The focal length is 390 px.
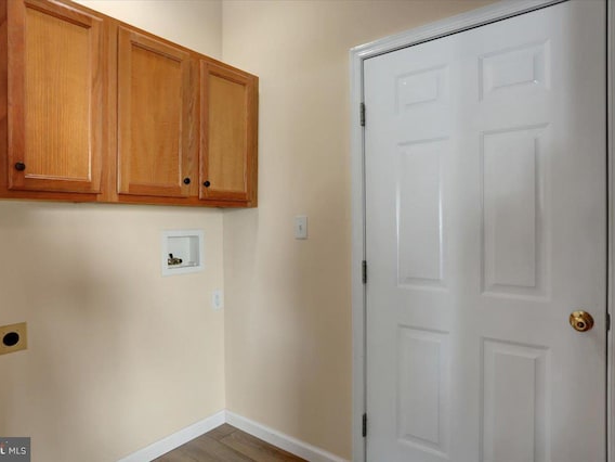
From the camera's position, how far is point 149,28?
2.14 m

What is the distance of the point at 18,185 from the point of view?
4.56ft

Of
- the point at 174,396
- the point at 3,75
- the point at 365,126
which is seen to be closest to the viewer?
the point at 3,75

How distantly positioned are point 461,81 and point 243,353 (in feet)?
6.34

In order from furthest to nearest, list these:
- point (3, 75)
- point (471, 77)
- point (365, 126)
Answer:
point (365, 126) → point (471, 77) → point (3, 75)

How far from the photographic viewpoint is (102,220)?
1946mm

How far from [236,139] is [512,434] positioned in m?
1.91

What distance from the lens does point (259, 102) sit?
2352mm

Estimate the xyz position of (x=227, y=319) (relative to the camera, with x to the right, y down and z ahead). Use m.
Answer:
(-0.52, 0.58, 2.56)

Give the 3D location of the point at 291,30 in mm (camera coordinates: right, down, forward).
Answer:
(-89, -1119, 2202)

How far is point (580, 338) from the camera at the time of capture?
4.71 ft

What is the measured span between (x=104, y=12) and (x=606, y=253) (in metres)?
2.43

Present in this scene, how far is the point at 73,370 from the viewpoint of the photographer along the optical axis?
1.83 meters

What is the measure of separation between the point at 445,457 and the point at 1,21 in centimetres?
244

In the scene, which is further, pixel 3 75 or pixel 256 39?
pixel 256 39

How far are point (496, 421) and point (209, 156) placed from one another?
1.79 metres

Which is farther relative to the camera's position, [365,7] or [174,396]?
[174,396]

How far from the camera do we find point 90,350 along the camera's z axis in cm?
190

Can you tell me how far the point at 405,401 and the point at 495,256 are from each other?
800 mm

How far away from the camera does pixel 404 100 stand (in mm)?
1807

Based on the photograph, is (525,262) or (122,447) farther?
(122,447)

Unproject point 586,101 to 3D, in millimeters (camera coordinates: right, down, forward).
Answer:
(988, -459, 1409)

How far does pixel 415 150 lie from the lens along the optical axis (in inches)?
70.2
